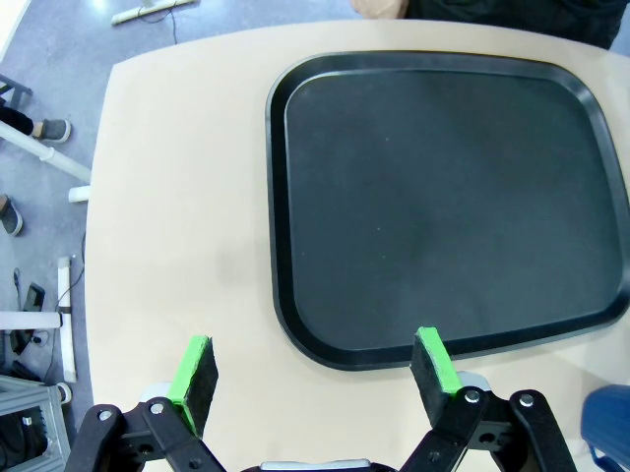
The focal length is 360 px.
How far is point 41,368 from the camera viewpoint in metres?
1.13

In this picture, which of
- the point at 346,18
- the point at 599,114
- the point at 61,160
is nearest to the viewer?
the point at 599,114

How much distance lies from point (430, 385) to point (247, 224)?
205 mm

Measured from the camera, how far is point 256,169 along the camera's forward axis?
0.29m

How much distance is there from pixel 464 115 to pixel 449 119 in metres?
0.02

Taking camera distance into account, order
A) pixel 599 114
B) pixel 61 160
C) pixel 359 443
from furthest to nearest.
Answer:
pixel 61 160, pixel 599 114, pixel 359 443

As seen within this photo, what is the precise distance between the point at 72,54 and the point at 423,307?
2.12 meters

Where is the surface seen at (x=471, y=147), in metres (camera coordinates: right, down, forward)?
(0.135, -0.082, 0.279)

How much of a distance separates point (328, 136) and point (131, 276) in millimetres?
206

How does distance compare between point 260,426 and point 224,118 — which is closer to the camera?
point 260,426

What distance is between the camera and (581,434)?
23.1 centimetres

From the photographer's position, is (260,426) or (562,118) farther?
(562,118)

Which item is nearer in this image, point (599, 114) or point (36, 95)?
point (599, 114)

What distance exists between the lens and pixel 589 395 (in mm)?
238

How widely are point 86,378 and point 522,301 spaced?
1453mm

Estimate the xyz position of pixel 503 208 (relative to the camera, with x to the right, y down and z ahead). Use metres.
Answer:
(0.158, -0.028, 0.269)

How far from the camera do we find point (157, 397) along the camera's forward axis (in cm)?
8.9

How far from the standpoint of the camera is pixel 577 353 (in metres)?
0.25

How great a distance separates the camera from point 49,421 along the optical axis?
0.95 meters

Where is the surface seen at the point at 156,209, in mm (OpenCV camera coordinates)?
(-137, -28, 288)

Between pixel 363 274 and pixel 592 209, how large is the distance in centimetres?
23.3

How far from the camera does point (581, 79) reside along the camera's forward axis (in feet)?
0.95

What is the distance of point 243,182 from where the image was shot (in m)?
0.29
